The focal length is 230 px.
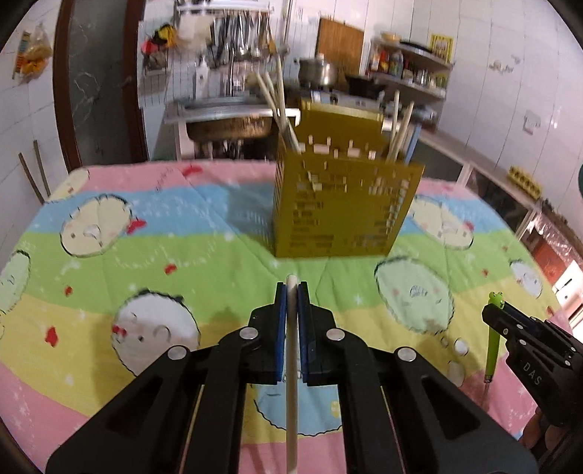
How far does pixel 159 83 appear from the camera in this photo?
3.233 ft

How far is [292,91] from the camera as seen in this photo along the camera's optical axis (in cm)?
117.1

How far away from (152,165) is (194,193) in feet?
0.54

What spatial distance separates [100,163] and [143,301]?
5.133 feet

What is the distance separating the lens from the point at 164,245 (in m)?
0.25

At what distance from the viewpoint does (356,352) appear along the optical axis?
6.3cm

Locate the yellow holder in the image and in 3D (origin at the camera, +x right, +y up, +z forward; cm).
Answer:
(343, 204), at (5.3, 3.2, 22.7)

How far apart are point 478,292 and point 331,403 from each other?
256mm

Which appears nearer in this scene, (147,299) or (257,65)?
(147,299)

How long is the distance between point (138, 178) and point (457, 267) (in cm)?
56.5

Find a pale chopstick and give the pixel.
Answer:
(291, 387)

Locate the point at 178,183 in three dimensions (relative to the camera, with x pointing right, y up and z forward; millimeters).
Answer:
(-193, 91, 352)

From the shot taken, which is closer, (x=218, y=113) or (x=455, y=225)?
(x=455, y=225)

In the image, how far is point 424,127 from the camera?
1.37 meters

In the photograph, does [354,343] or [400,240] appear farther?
[400,240]

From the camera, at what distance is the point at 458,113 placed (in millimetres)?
1361

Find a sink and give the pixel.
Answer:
(228,123)

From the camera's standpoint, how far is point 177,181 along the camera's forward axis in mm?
355

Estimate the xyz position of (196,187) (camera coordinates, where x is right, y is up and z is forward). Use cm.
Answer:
(-15.4, 7.9, 34.4)

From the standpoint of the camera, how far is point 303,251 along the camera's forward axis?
26.2 centimetres
